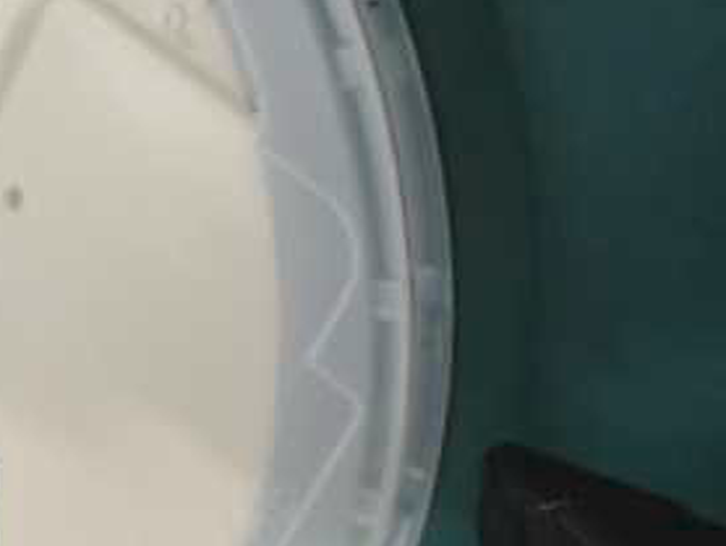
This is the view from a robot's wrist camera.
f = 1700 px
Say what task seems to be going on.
The gripper may be approaching or moving away from the translucent-rimmed object, but the exact task isn't clear.

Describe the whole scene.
A pale, cream-colored object with a translucent plastic rim fills the left side of this slightly blurry close-up. The background on the right is dark teal. A black piece, probably part of the gripper, pokes in at the bottom right corner.

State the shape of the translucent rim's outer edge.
Curved, like part of a circle

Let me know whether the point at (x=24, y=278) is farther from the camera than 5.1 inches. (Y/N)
Y.

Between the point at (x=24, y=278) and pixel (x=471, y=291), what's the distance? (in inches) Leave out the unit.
2.1

